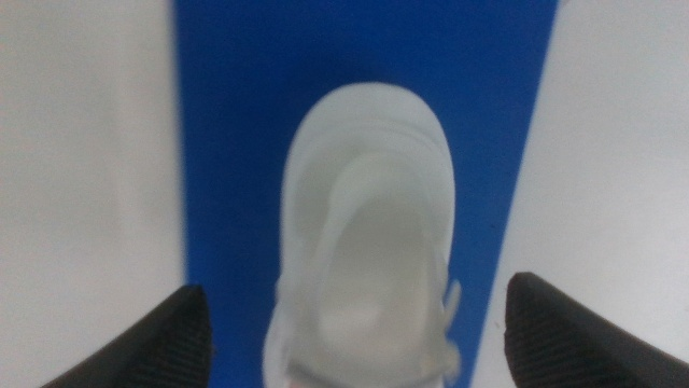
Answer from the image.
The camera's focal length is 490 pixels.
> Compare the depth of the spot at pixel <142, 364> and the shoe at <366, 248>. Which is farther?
The shoe at <366, 248>.
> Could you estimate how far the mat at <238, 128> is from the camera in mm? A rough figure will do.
Approx. 138 mm.
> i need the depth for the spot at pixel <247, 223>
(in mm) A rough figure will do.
Approx. 147 mm.
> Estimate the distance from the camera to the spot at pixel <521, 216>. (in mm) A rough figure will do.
Approx. 149 mm.
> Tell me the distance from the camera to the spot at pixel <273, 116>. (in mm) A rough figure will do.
Approx. 138 mm.
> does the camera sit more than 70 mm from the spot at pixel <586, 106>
Yes.
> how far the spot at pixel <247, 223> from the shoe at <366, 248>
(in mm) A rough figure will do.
Approx. 37 mm.
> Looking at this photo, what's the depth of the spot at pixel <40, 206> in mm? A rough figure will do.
Approx. 146 mm.
